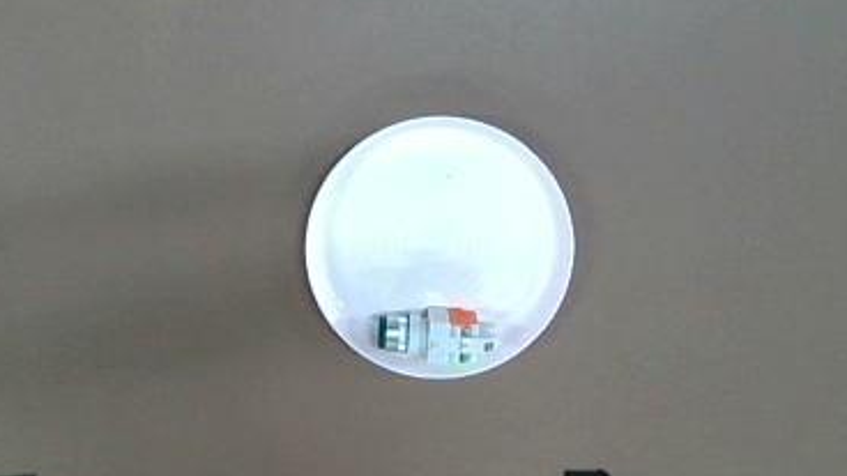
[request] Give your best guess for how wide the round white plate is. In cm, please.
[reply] 18.7 cm
